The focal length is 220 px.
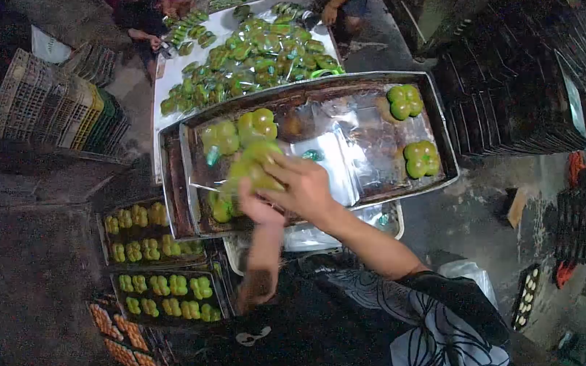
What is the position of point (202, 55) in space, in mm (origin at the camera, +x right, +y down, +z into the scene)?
(-594, -843, 1209)

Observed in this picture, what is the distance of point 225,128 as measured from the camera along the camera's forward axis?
66.7 centimetres

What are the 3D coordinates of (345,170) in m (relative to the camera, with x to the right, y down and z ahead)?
(0.148, -0.036, 0.620)

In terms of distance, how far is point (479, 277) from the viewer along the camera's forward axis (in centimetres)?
92.4

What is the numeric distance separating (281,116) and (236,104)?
15.2cm

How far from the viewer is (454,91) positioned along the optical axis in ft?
3.746

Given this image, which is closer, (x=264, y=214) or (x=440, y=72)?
(x=264, y=214)

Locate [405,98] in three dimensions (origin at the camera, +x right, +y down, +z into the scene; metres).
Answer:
(0.359, -0.274, 0.615)

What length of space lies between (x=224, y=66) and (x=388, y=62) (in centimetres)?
125.9

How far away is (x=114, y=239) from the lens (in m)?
1.041

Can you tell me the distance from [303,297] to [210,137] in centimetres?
54.1

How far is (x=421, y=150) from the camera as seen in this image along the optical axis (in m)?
0.608

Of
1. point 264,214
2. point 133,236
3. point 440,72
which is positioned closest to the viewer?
point 264,214

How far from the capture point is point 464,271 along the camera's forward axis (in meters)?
0.997

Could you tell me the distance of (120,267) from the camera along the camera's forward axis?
100.9 centimetres

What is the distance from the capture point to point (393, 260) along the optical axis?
30.5 centimetres

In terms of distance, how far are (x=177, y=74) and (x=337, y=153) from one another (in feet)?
4.044

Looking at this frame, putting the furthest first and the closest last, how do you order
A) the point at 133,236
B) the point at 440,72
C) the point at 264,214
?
1. the point at 440,72
2. the point at 133,236
3. the point at 264,214

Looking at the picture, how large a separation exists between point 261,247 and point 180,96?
1182 mm

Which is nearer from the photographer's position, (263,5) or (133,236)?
(133,236)

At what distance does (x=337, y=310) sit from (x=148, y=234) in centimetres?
113.2

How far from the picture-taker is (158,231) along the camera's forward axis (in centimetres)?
103.6
